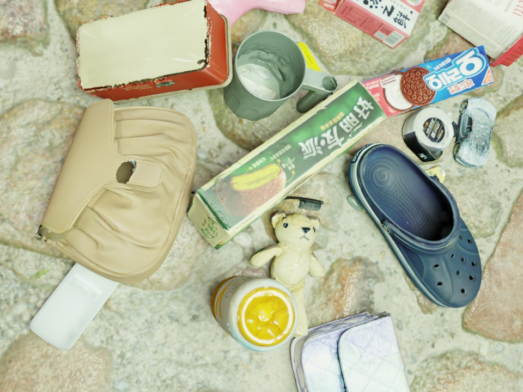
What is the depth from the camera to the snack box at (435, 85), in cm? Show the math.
Edges: (374, 99), (488, 62)
Real span parallel to the image plane: about 16.4 cm
Span in the image = sqrt((488 - 374)^2 + (99 - 62)^2) = 120 px
Focal length: about 500 px
Distance from the camera = focal length * real span / span in the image = 500 * 16.4 / 120 = 68.3 cm
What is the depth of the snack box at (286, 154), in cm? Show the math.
Edges: (196, 227), (370, 94)
Real span parallel to the image plane: about 26.0 cm
Span in the image = sqrt((370 - 196)^2 + (227 - 94)^2) = 219 px
Distance from the camera = focal length * real span / span in the image = 500 * 26.0 / 219 = 59.4 cm
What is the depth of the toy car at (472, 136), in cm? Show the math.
Edges: (481, 97), (470, 167)
Real span parallel to the image plane: about 10.0 cm
Span in the image = sqrt((481 - 470)^2 + (167 - 97)^2) = 71 px
Distance from the camera = focal length * real span / span in the image = 500 * 10.0 / 71 = 70.4 cm
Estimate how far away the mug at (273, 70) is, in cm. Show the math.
Edges: (223, 88), (336, 88)
Real span parallel to the image plane: about 13.9 cm
Span in the image = 336 - 223 = 113 px
Distance from the camera = focal length * real span / span in the image = 500 * 13.9 / 113 = 61.5 cm
